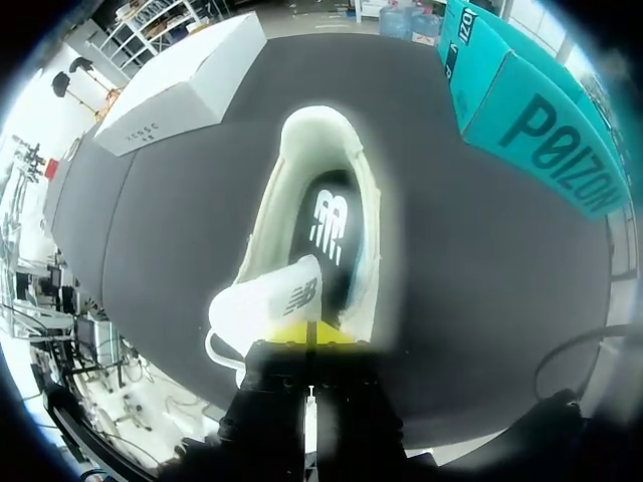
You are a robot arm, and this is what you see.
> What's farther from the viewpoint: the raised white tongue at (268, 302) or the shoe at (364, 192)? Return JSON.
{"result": "shoe"}
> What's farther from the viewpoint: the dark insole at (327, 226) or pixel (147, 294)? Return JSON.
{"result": "pixel (147, 294)"}
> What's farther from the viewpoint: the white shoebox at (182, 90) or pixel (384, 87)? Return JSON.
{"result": "pixel (384, 87)"}
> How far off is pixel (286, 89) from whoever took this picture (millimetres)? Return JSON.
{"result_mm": 261}
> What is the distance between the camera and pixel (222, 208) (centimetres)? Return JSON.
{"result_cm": 24.0}
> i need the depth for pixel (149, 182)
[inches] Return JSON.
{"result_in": 11.1}
